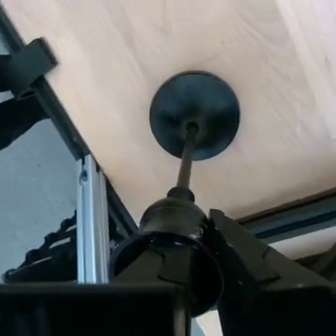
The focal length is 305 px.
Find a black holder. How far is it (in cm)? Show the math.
Pixel: (193, 115)
Opposite edges: (149, 115), (239, 115)
Span in pixels = 239 - 149 = 90 px
Physical span ≈ 6.8 cm
Depth = focal length * physical span / span in pixels = 305 * 6.8 / 90 = 23.0 cm
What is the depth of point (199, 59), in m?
0.22
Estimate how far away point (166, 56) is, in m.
0.23
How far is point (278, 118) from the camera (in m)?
0.22
